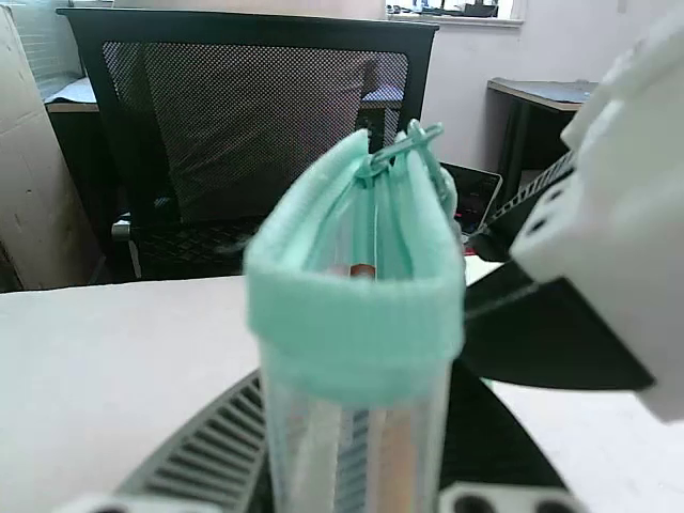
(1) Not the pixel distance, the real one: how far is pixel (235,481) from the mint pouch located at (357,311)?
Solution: 3.8 centimetres
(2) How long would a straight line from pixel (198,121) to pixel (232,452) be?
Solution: 61.3 centimetres
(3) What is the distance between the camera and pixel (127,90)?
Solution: 60.2 centimetres
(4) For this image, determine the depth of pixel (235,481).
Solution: 8.3 centimetres
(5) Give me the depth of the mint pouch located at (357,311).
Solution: 7.3 centimetres
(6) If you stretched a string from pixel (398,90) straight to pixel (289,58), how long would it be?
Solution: 14.8 centimetres
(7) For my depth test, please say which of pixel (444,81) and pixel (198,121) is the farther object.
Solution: pixel (444,81)
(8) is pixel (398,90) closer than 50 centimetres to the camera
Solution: no
